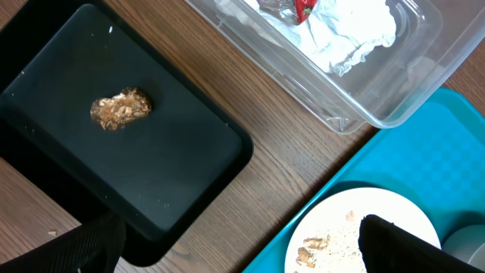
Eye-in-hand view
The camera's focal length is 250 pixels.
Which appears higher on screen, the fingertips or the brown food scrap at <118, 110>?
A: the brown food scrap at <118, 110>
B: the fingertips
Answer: A
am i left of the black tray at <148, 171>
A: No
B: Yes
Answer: A
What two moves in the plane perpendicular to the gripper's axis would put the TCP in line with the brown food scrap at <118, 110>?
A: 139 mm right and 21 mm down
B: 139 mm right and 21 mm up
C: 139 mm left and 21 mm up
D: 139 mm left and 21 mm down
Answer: D
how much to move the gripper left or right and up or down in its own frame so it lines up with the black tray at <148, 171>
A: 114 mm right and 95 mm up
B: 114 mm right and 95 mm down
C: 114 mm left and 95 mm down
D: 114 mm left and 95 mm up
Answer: C
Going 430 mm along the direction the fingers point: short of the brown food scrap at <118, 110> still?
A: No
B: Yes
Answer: A
